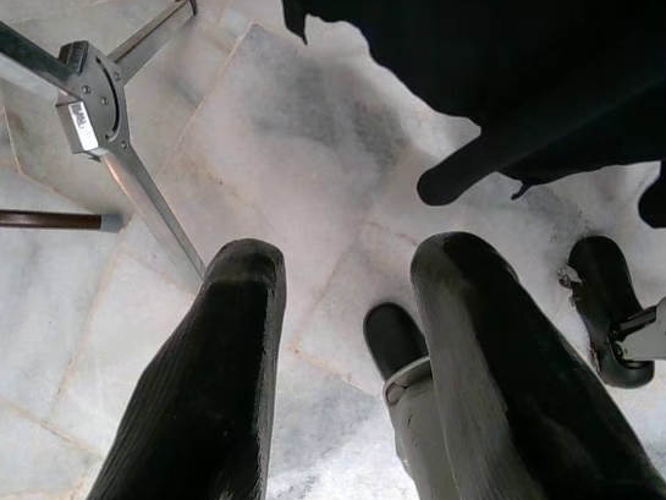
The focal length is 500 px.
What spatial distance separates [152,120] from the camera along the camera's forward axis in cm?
65.5

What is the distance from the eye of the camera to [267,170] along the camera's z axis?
0.65 meters

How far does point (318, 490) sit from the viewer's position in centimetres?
65.8

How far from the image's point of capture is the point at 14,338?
2.177 ft

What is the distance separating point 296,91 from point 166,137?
18.5cm

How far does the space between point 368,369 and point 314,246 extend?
0.18 meters

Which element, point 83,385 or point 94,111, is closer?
point 94,111

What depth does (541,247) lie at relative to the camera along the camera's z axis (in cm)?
64.8

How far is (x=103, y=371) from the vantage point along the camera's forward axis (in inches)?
26.04

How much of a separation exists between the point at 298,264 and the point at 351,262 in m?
0.07

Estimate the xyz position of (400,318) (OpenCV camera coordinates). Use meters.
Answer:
(0.084, 0.086, 0.630)

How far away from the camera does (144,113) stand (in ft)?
2.15

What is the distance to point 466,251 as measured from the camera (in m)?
0.09

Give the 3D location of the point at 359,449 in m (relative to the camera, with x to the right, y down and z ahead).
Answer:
(0.035, 0.261, 0.656)

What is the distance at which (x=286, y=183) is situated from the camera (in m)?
0.65

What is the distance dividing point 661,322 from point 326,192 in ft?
1.29

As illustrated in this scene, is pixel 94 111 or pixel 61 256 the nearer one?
pixel 94 111

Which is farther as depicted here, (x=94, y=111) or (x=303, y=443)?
(x=303, y=443)

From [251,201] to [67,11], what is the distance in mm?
369

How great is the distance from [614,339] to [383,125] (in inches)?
14.79

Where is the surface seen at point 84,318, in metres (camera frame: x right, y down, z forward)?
(-0.335, 0.093, 0.660)
